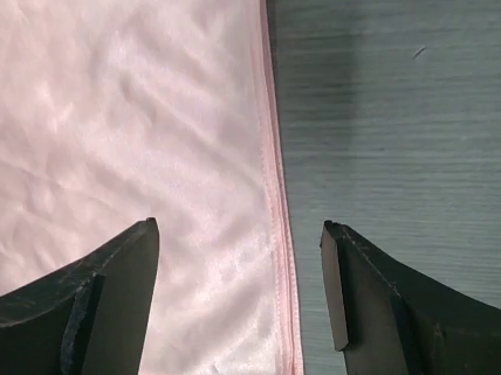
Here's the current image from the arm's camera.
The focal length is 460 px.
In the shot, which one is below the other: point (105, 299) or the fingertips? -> point (105, 299)
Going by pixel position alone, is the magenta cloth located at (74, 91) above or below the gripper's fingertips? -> above
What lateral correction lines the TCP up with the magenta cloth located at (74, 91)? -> 0.08m left
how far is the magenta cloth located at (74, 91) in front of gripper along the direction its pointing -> 0.09m
